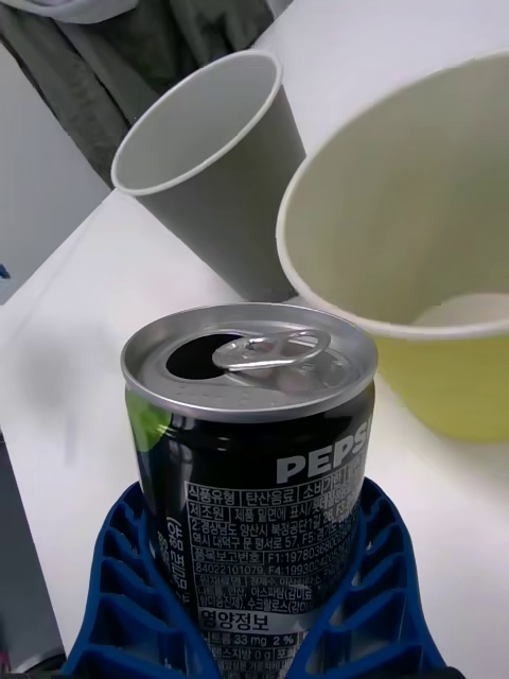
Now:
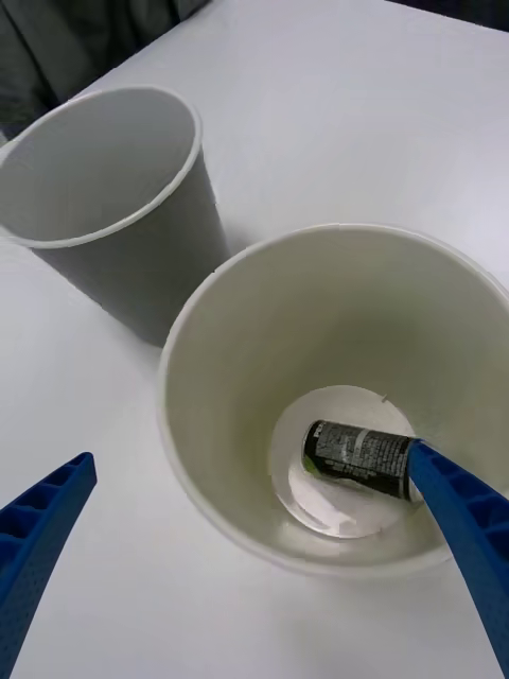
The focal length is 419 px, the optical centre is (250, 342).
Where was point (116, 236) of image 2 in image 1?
[218, 166]
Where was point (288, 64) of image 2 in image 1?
[350, 50]
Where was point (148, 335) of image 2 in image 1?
[258, 296]
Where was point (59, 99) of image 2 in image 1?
hidden
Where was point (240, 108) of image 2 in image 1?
[310, 100]
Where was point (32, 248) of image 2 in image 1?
[150, 198]
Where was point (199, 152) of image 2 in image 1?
[280, 85]
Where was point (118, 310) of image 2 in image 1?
[227, 267]
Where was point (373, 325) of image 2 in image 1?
[484, 199]
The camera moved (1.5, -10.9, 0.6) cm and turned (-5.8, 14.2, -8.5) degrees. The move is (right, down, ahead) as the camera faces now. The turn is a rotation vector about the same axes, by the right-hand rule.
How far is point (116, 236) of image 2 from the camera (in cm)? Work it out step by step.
Same point in image 1: (218, 166)
Lens distortion: small
Without the rotation = (218, 166) rotated by (5.8, -14.2, 8.5) degrees = (138, 93)
Parallax in y = 93 − 236 = -143 px
Pixels from centre = 93 − 342 = -249 px
Depth = (focal length × move down − pixels from centre × move ahead) / parallax = (419 × (-10.9) − (-249) × 0.6) / (-143) = (-4567.1 − (-149.4)) / (-143) = -4417.7 / (-143) = 30.9 cm
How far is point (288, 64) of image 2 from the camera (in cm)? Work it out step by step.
Same point in image 1: (350, 50)
Lens distortion: too large to triangulate
Estimated depth ≈ 78.8 cm
